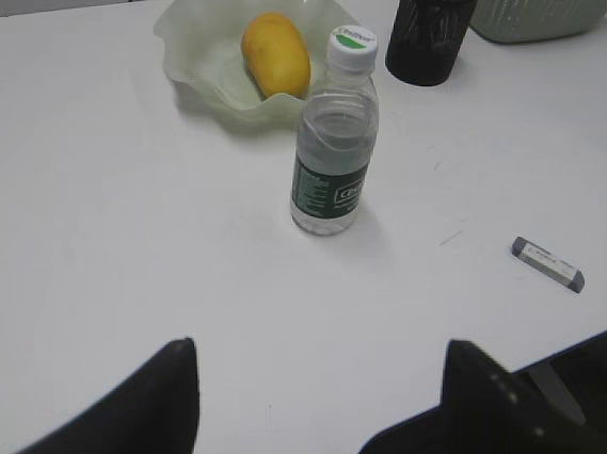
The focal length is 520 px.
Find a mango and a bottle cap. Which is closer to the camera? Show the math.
Mango: at (272, 47), depth ≈ 51.3 cm
Bottle cap: at (353, 45), depth ≈ 32.1 cm
Comparison: 32.1 < 51.3
Closer to the camera: bottle cap
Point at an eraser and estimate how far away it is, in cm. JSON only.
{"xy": [524, 249], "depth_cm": 44.5}
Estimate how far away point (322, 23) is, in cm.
57.4
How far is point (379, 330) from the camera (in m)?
0.387
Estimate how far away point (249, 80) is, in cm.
55.6
